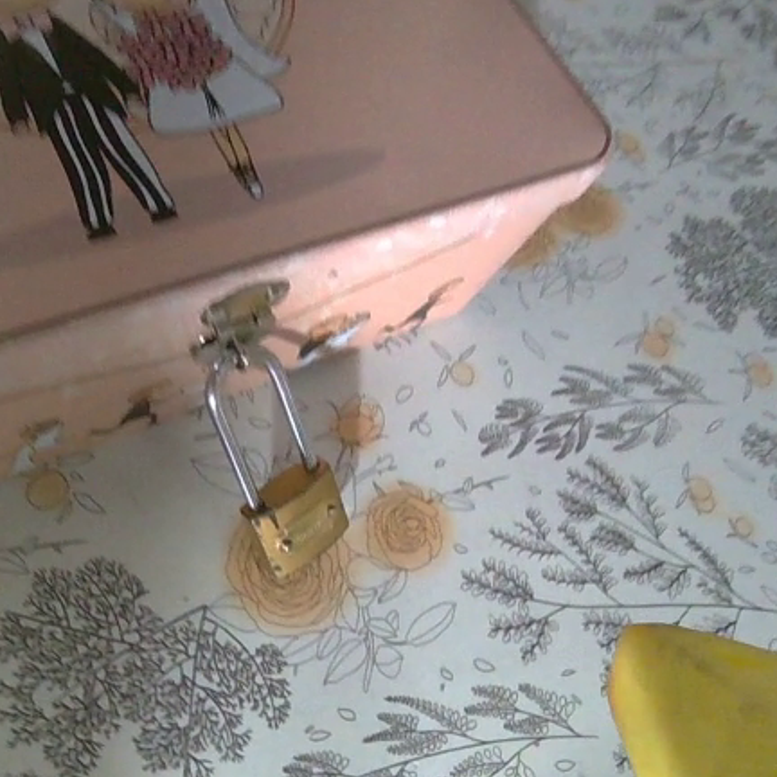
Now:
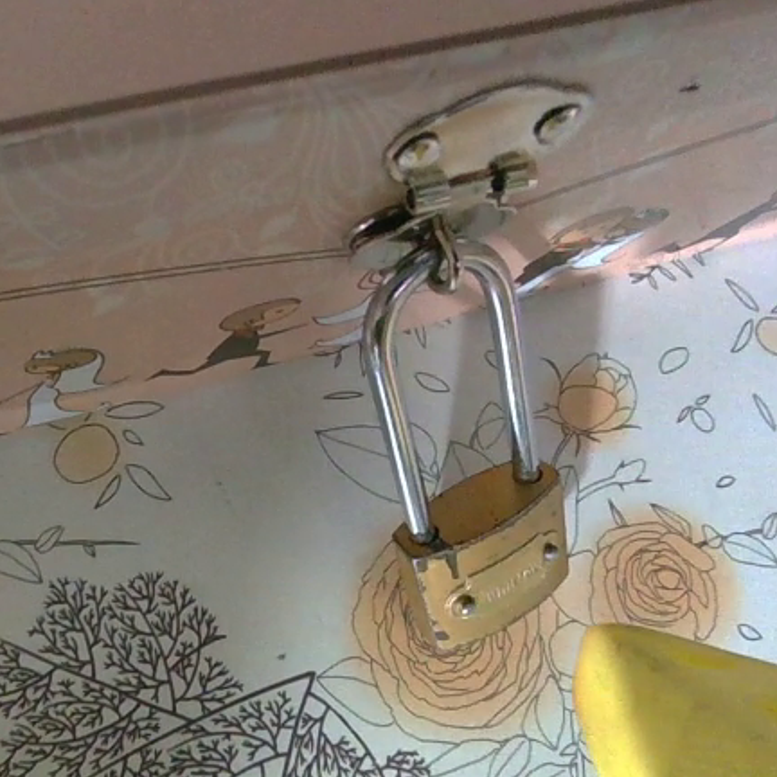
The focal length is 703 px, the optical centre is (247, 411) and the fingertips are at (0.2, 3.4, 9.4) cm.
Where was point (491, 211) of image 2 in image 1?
[260, 330]
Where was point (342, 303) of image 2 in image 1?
[195, 380]
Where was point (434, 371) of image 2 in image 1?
[260, 416]
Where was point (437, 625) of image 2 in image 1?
[273, 560]
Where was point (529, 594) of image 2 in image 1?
[325, 536]
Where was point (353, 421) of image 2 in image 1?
[212, 451]
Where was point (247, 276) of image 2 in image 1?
[140, 372]
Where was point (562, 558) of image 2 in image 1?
[340, 513]
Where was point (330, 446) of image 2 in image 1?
[200, 468]
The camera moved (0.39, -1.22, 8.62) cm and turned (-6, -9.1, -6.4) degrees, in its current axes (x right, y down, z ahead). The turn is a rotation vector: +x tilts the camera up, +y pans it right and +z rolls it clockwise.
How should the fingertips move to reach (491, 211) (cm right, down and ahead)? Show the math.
In image 1: (260, 330)
Lens distortion: small
Corrected for the turn = (260, 330) rotated by (6, 9.1, 6.4) degrees = (388, 261)
Shift in x = 388 - 491 = -103 px
Pixels from centre = 388 - 247 = 141 px
Depth = (focal length · move right - pixels from centre · move ahead) / shift = (703 · 0.39 - 141 · 8.62) / (-103) = (274.17 - 1215.42) / (-103) = -941.25 / (-103) = 9.1 cm
Right of the camera = (x - centre x) · depth / focal length = (491 - 247) · 9.1 / 703 = 3.2 cm
Down from the camera = (y - centre y) · depth / focal length = (211 - 411) · 9.1 / 703 = -2.6 cm
Offset = (right, down, depth) - fingertips = (3.2, -2.6, 9.1) - (0.2, 3.4, 9.4) = (3.0, -6.0, -0.3) cm
Is that point where the fingertips would close? no
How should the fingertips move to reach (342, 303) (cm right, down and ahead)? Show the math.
In image 1: (195, 380)
Lens distortion: small
Corrected for the turn = (195, 380) rotated by (6, 9.1, 6.4) degrees = (315, 306)
Shift in x = 315 - 342 = -27 px
Pixels from centre = 315 - 247 = 68 px
Depth = (focal length · move right - pixels from centre · move ahead) / shift = (703 · 0.39 - 68 · 8.62) / (-27) = (274.17 - 586.16) / (-27) = -311.99 / (-27) = 11.6 cm
Right of the camera = (x - centre x) · depth / focal length = (342 - 247) · 11.6 / 703 = 1.6 cm
Down from the camera = (y - centre y) · depth / focal length = (303 - 411) · 11.6 / 703 = -1.8 cm
Offset = (right, down, depth) - fingertips = (1.6, -1.8, 11.6) - (0.2, 3.4, 9.4) = (1.4, -5.2, 2.2) cm
Is that point where the fingertips would close? no
